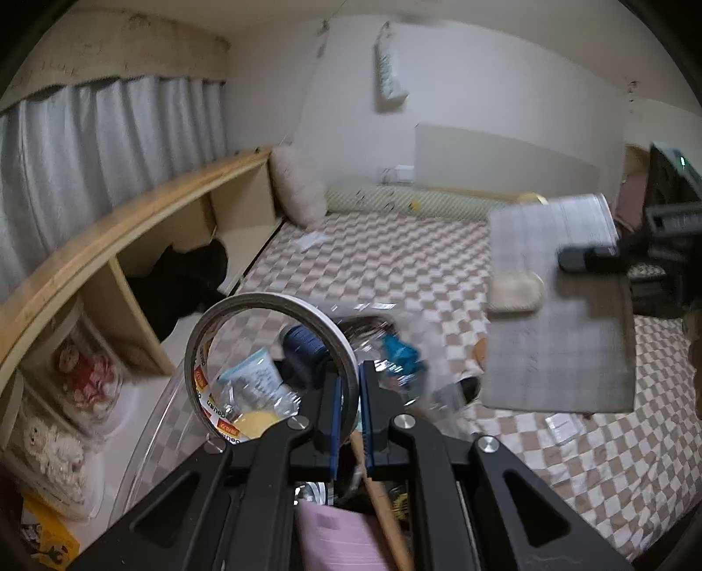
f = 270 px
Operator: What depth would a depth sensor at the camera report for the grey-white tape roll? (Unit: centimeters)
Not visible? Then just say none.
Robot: 11.5 centimeters
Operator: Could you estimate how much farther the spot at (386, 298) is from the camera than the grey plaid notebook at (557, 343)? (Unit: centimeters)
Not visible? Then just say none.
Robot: 53.5 centimeters
